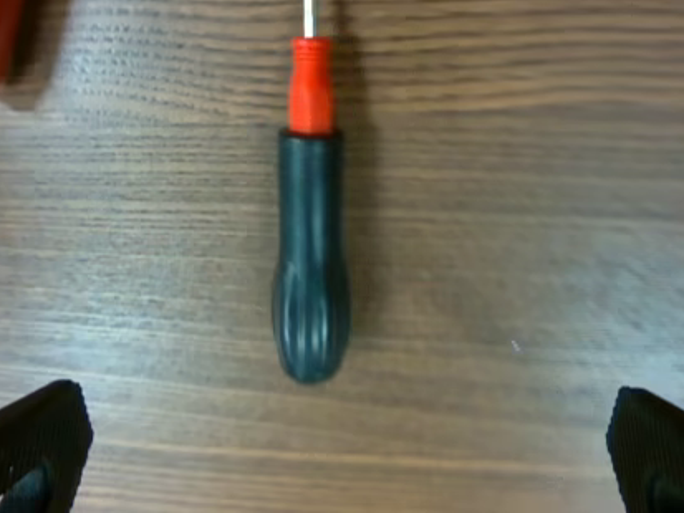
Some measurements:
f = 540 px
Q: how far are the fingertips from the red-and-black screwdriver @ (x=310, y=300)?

0.056 metres

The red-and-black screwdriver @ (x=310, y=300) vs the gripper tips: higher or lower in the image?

higher

